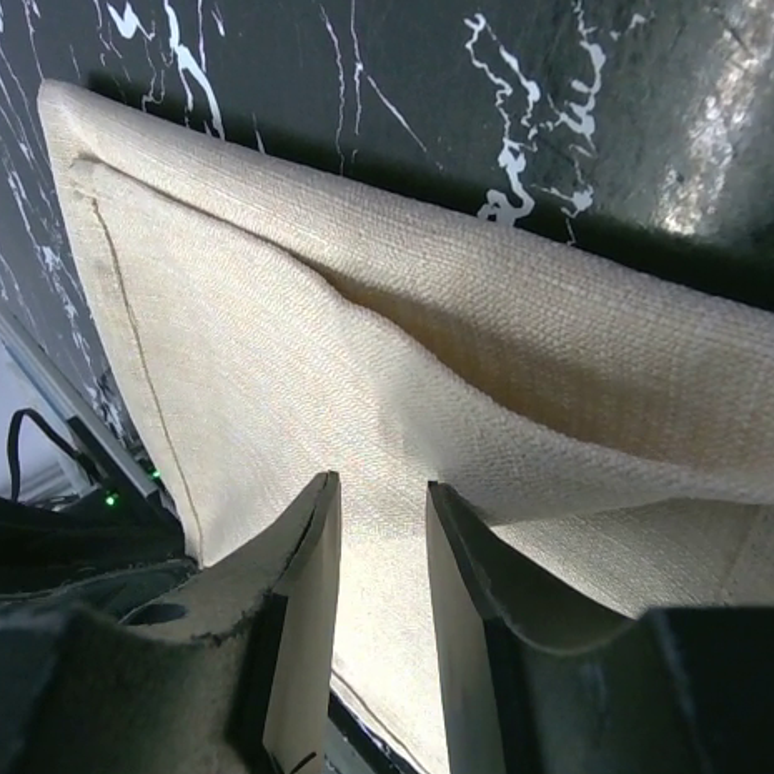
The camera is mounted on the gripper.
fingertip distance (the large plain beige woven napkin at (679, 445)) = 6.9 cm.
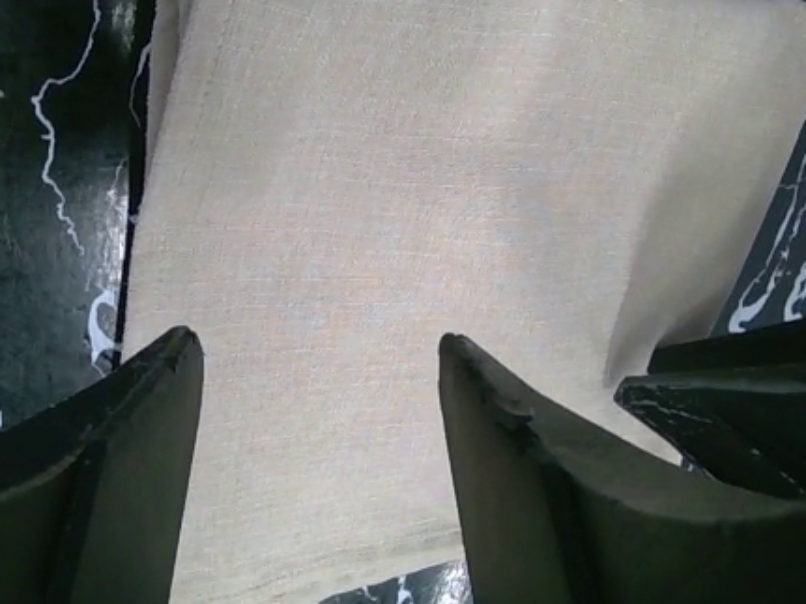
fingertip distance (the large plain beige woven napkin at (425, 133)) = 10.1 cm.
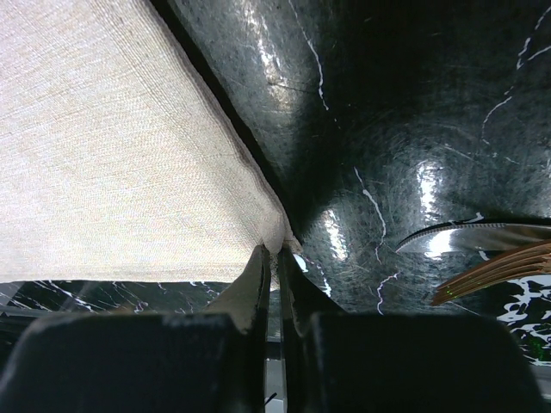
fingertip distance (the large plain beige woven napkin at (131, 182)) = 6.8 cm.
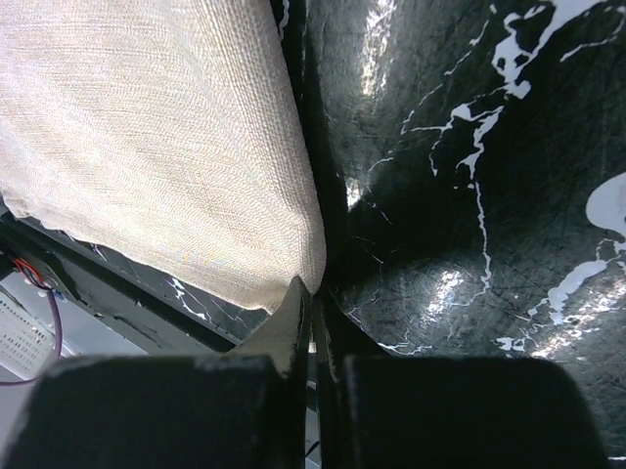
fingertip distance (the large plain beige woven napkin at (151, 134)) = 8.1 cm.
